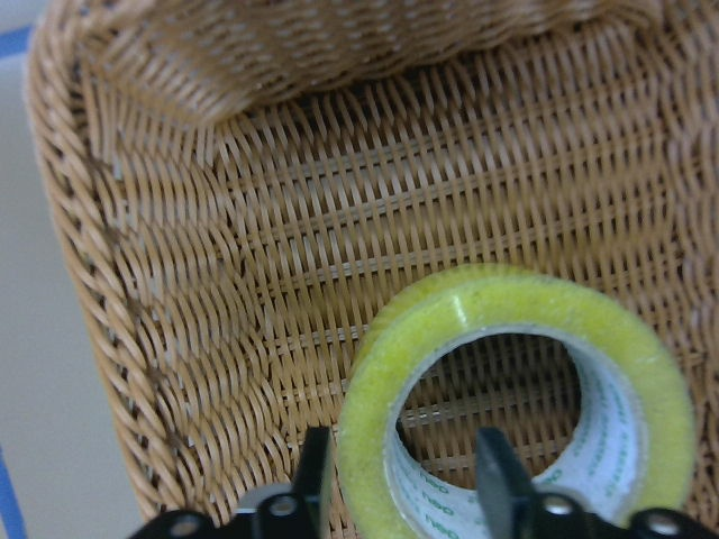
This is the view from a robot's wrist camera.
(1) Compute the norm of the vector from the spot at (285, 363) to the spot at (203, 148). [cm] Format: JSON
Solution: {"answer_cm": 10.1}
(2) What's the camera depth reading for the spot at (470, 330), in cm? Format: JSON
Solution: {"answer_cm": 17.7}
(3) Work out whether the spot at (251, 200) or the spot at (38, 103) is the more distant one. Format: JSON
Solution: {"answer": "spot at (251, 200)"}
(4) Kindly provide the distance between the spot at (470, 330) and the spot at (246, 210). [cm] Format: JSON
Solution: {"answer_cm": 11.2}
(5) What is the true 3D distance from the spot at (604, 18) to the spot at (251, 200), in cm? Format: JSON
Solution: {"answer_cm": 16.6}
